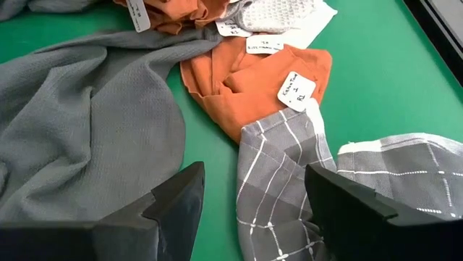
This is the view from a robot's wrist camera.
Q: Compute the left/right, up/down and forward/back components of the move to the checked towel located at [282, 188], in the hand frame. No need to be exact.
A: right: 37 mm, down: 85 mm, forward: 112 mm
